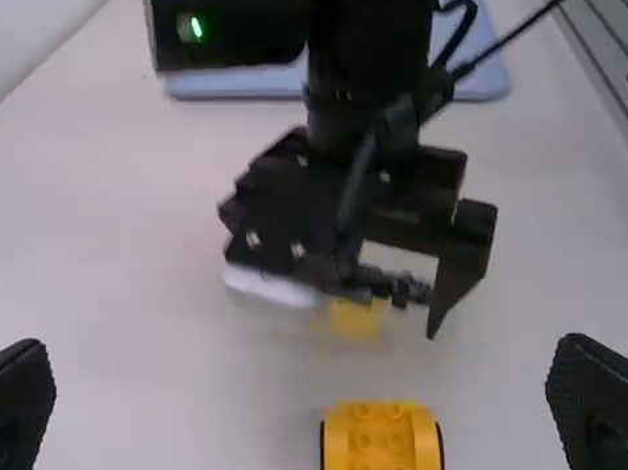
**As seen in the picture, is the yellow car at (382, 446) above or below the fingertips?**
below

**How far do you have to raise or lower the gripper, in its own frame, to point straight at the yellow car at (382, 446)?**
down: 6.2 inches

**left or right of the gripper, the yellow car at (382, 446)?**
right

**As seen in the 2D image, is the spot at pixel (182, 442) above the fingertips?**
no

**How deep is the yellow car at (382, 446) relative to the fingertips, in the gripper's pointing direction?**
3.9 inches

